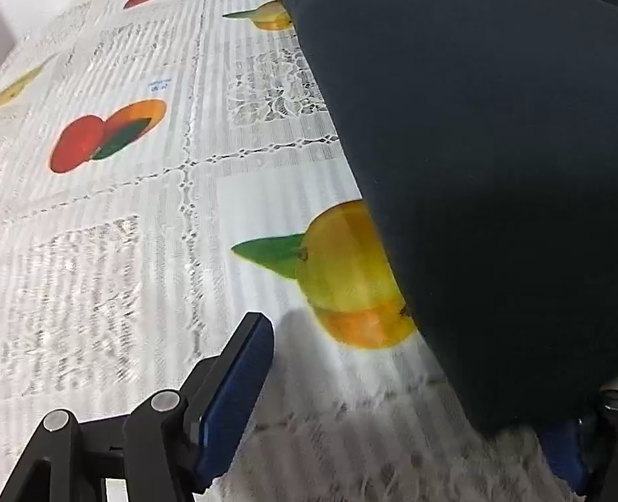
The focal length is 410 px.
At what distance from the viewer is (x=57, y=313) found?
14.0 centimetres

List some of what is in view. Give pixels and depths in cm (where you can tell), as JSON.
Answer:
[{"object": "dark navy cloth garment", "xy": [526, 152]}, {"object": "desk", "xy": [129, 218], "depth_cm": 16.2}]

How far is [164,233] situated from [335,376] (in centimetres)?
8.7

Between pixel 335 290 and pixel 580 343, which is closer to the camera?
pixel 580 343

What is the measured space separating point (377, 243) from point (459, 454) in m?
0.08

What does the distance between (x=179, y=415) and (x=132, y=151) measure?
15.2cm

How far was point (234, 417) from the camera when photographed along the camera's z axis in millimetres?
88

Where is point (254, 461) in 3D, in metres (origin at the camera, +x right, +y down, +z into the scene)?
(-0.018, 0.060, 0.104)

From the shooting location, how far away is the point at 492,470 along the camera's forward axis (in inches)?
3.63

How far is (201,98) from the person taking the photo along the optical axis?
208 millimetres

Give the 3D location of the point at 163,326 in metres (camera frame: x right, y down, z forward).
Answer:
(-0.051, 0.026, 0.132)

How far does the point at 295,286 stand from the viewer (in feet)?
0.44

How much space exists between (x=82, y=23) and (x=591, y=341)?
1.530ft

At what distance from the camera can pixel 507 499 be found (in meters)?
0.09

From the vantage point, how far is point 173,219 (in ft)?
0.52

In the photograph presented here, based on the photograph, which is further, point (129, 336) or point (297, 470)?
point (129, 336)

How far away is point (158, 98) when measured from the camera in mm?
215

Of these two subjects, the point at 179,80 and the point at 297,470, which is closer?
the point at 297,470
